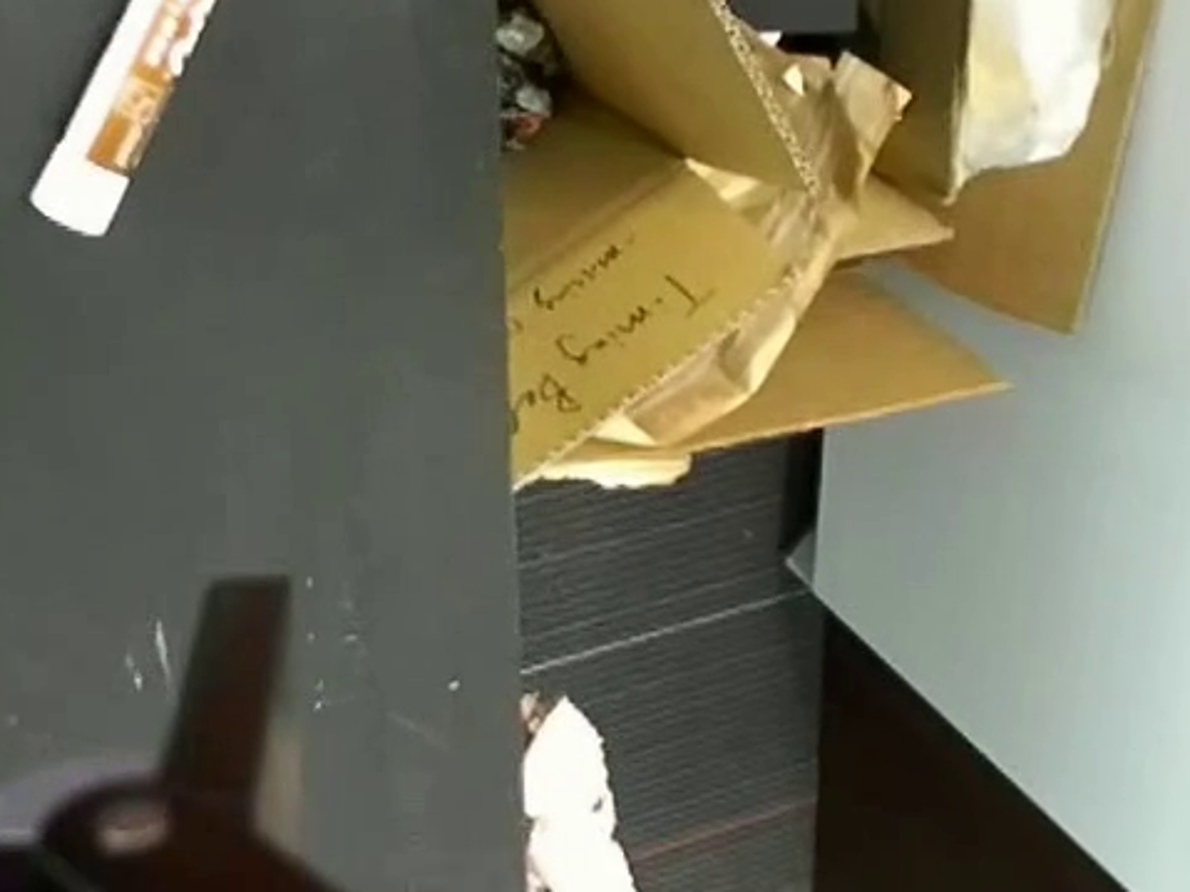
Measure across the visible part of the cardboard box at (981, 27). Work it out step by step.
Physical size ≈ 16.8 cm
Opposite edges: (869, 7), (1143, 57)
Size in pixels = √((1143 - 869)² + (57 - 7)²) = 279 px
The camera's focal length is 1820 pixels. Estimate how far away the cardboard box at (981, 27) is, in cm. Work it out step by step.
Distance = focal length × physical size / size in pixels = 1820 × 16.8 / 279 = 109.6 cm
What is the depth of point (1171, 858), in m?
1.20
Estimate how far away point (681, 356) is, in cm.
84.5
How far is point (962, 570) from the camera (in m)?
1.35
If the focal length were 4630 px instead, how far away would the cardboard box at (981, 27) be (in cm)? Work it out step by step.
Distance = focal length × physical size / size in pixels = 4630 × 16.8 / 279 = 278.8 cm
